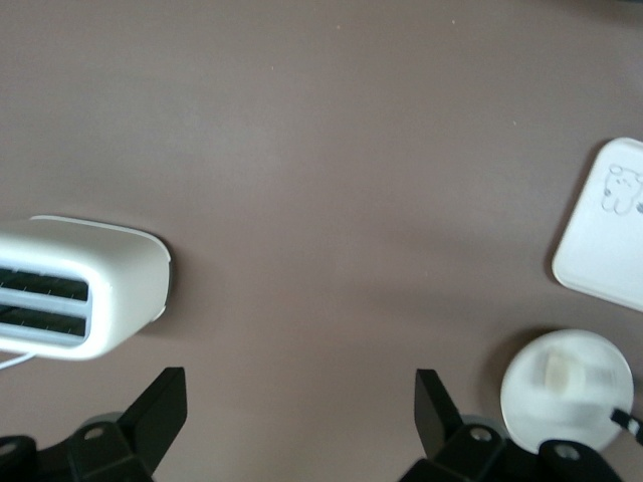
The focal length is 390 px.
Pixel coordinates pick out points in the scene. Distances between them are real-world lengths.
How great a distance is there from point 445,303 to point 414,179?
7.55 inches

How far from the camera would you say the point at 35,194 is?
0.561m

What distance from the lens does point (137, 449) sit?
0.377 ft

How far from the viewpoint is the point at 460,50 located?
529 millimetres

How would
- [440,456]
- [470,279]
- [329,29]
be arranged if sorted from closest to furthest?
[440,456] < [329,29] < [470,279]

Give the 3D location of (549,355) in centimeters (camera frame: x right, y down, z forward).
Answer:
(34.2, 16.9, 58.9)

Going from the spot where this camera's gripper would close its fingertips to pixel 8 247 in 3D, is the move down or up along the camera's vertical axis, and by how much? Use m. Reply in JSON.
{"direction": "up", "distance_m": 0.060}

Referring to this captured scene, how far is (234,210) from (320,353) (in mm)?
253

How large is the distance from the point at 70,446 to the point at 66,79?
595 mm

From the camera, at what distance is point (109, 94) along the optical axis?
539 mm

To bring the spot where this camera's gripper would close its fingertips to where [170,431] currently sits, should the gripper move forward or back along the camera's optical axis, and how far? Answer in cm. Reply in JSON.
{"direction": "back", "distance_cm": 2.6}

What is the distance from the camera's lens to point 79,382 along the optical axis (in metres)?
0.606

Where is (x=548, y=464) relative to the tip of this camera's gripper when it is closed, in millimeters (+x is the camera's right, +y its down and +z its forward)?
(64, -10, -71)

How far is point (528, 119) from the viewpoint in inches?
21.35

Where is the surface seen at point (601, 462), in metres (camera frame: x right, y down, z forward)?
(0.067, 0.053, 0.094)

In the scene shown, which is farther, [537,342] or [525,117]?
[537,342]

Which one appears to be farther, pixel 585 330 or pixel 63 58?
pixel 585 330

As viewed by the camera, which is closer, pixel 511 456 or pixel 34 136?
pixel 511 456

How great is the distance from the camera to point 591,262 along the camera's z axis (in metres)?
0.566

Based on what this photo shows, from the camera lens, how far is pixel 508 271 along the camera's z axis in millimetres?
576

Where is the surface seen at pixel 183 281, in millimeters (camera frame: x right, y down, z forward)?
(-211, 54, 580)

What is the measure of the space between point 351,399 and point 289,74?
0.490 meters

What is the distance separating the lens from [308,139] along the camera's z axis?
1.796 feet

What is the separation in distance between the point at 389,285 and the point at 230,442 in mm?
358

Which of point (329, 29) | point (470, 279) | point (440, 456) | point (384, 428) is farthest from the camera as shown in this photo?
point (384, 428)

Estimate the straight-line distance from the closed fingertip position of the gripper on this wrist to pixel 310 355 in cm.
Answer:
44.6

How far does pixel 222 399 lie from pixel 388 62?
1.826 ft
